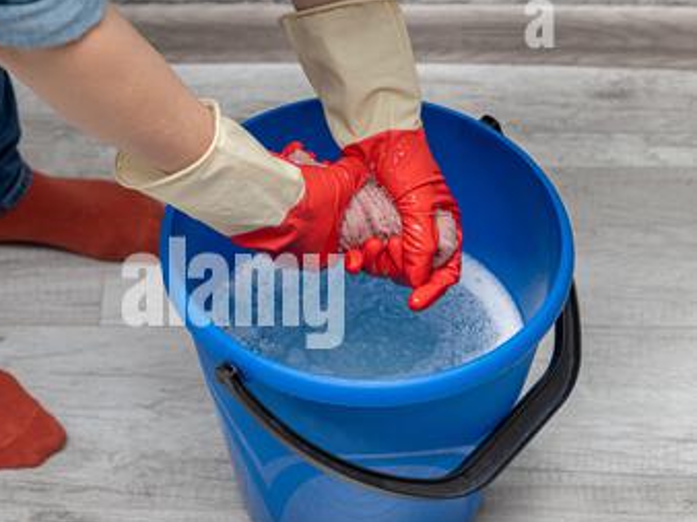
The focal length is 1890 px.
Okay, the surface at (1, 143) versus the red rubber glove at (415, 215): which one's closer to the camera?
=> The red rubber glove at (415, 215).
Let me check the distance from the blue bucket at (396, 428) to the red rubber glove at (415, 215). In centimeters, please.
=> About 15.2 cm.
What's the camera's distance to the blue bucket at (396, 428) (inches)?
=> About 51.9 in.
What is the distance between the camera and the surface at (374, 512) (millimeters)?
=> About 1422 mm.
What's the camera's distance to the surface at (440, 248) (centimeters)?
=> About 134.8 cm.
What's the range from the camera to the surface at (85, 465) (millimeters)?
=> About 1600 mm.
